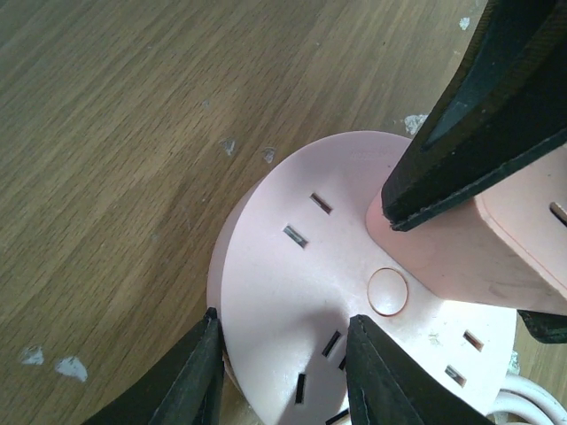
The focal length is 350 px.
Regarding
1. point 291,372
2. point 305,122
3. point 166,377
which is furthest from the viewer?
point 305,122

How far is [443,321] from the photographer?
0.351 feet

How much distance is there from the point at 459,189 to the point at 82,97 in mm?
114

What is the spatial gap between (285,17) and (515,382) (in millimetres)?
178

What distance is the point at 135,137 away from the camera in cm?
11.5

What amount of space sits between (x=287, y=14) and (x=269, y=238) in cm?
10.0

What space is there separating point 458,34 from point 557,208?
5.39 inches

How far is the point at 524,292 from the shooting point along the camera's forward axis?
0.074 meters

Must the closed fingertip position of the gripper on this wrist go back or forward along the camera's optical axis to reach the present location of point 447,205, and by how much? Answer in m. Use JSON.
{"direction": "back", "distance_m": 0.031}

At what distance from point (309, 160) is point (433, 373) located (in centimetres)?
7.3

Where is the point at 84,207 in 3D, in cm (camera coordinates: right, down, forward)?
(-6.1, -0.3, 10.7)

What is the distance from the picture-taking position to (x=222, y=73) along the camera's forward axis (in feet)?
0.420

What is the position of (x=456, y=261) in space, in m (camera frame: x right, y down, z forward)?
(0.042, 0.011, 0.083)

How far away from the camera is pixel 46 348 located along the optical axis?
99 millimetres

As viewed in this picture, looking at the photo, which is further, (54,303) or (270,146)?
(270,146)

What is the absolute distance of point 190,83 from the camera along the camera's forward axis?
0.405ft

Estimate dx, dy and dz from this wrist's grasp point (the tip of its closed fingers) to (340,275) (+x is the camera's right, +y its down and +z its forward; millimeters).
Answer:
(16, -17, 3)

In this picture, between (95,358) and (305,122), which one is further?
(305,122)

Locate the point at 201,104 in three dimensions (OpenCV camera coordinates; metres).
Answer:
(-0.029, -0.040, 0.124)

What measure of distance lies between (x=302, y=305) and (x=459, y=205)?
0.047 meters

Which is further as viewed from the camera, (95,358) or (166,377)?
(95,358)

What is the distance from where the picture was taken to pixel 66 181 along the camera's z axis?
0.350 feet

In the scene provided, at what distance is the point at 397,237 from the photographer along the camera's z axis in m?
0.096

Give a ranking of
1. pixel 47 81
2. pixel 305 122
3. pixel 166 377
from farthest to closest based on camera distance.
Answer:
pixel 305 122 > pixel 47 81 > pixel 166 377

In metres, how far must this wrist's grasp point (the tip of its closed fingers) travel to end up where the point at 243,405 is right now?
0.035

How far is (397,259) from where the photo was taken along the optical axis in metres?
0.104

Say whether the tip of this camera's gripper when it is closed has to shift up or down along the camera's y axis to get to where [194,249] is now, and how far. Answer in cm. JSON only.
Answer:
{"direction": "up", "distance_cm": 2.3}
